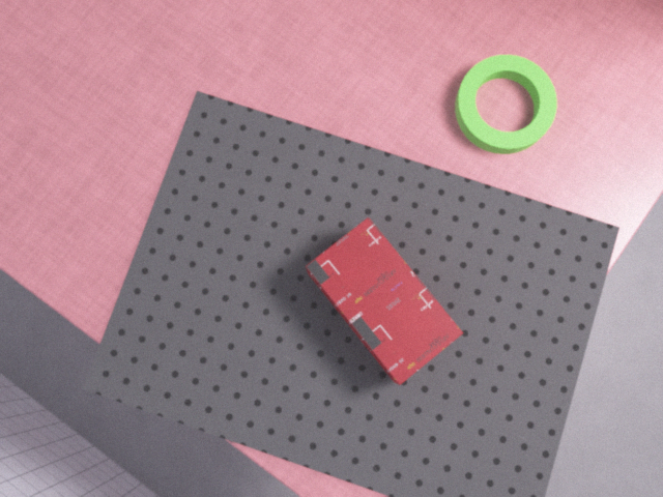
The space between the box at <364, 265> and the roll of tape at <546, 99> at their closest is 16.5 cm.
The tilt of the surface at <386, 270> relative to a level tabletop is 0 deg.
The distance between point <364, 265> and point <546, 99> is 30.0 cm.
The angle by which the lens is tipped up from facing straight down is 9 deg.
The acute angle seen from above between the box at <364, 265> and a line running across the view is 52 deg.
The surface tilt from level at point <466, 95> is 0 deg.
